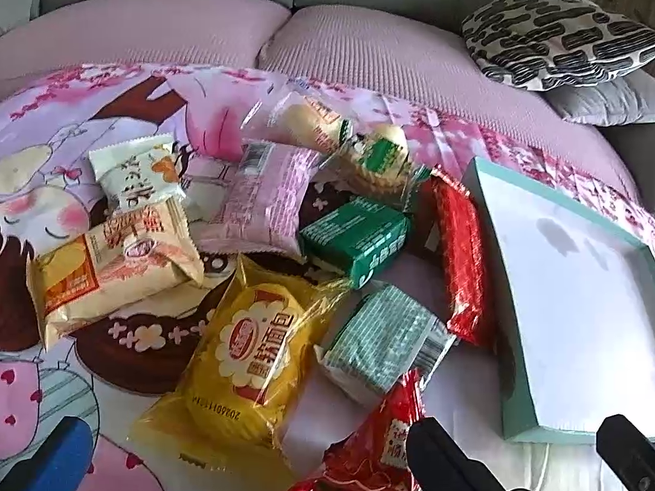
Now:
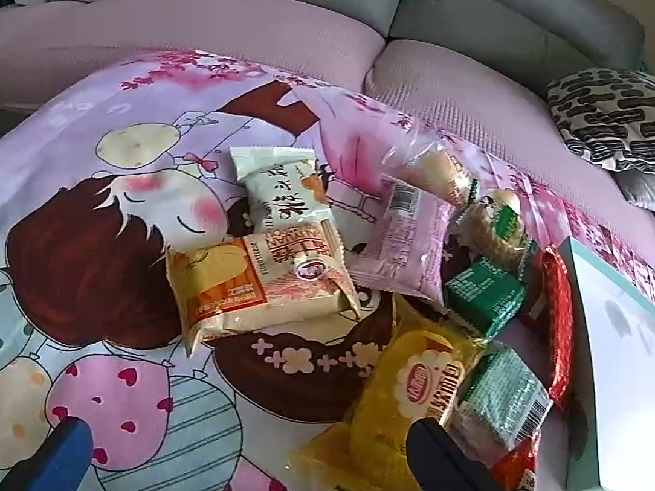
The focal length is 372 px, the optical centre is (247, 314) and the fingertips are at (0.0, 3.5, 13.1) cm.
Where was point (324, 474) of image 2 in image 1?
[168, 444]
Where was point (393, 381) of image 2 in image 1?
[215, 341]
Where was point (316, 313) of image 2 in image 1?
[156, 289]
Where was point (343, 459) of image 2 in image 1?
[184, 428]
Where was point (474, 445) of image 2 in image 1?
[356, 399]
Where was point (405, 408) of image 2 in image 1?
[225, 367]
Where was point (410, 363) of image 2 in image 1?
[235, 320]
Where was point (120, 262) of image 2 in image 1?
[1, 279]
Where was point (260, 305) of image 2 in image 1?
[94, 291]
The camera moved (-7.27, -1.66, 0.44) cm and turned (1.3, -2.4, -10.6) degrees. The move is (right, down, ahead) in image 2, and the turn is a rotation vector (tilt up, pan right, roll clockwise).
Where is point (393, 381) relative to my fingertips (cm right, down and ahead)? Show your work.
Match in image 1: (215, 341)
Lens distortion: small
Corrected for the turn = (215, 341) rotated by (-1.3, 2.4, 10.6) degrees = (225, 344)
Disparity in x = 225 − 393 = -168 px
Pixels from centre = 225 − 247 = -22 px
Depth = (focal length × move right − pixels from centre × move ahead) / disparity = (372 × (-7.27) − (-22) × 0.44) / (-168) = (-2704.44 − (-9.68)) / (-168) = -2694.76 / (-168) = 16.0 cm
Right of the camera ≈ 6.7 cm
Down from the camera ≈ 3.1 cm
From the fingertips = (right, down, depth) − fingertips = (6.7, 3.1, 16.0) − (0.0, 3.5, 13.1) = (6.7, -0.4, 2.9) cm
Would closing now pinch that exact spot? no
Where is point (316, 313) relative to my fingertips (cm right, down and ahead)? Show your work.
Match in image 1: (156, 289)
Lens distortion: small
Corrected for the turn = (156, 289) rotated by (-1.3, 2.4, 10.6) degrees = (178, 283)
Disparity in x = 178 − 316 = -138 px
Pixels from centre = 178 − 247 = -69 px
Depth = (focal length × move right − pixels from centre × move ahead) / disparity = (372 × (-7.27) − (-69) × 0.44) / (-138) = (-2704.44 − (-30.36)) / (-138) = -2674.08 / (-138) = 19.4 cm
Right of the camera = (x − centre x) × depth / focal length = (316 − 247) × 19.4 / 372 = 3.6 cm
Down from the camera = (y − centre y) × depth / focal length = (313 − 314) × 19.4 / 372 = -0.1 cm
From the fingertips = (right, down, depth) − fingertips = (3.6, -0.1, 19.4) − (0.0, 3.5, 13.1) = (3.6, -3.6, 6.3) cm
Would closing now pinch that exact spot? no
